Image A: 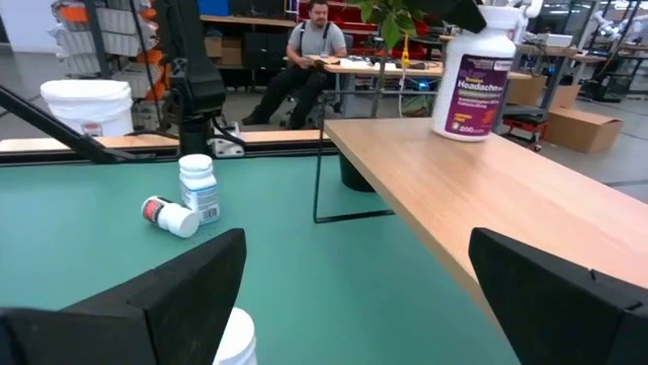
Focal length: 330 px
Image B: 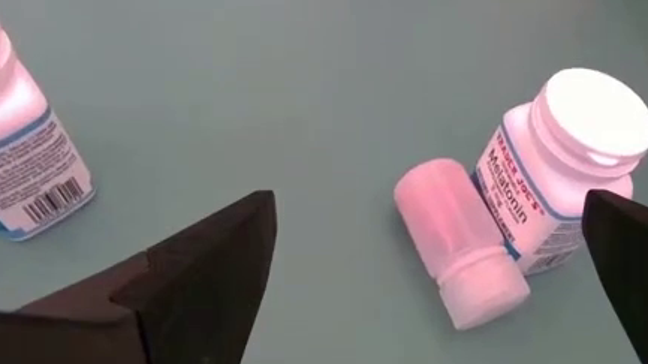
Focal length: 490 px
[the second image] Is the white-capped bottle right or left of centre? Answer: Right
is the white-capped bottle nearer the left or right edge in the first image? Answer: Left
